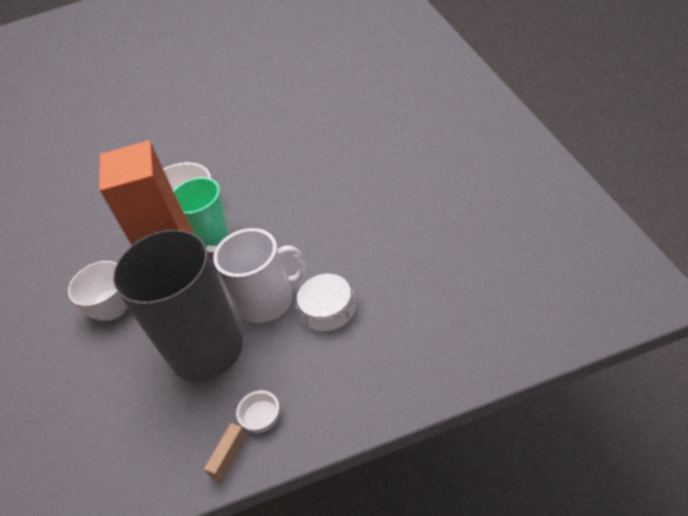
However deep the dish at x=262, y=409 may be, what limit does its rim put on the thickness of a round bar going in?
Roughly 2.0 inches.
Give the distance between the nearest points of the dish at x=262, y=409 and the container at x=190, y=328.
Roughly 2.6 inches.
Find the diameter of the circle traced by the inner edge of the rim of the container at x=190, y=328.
Roughly 4.7 inches.
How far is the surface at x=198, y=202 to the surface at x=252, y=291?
Roughly 9.5 inches.
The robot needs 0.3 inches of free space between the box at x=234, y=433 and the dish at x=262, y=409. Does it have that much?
No.
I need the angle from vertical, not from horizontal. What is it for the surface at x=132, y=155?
Roughly 90 degrees.
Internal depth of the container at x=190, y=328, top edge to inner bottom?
Roughly 7.1 inches.
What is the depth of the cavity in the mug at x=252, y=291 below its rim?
Roughly 4.0 inches.
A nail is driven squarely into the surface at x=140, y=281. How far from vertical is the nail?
Roughly 89 degrees.
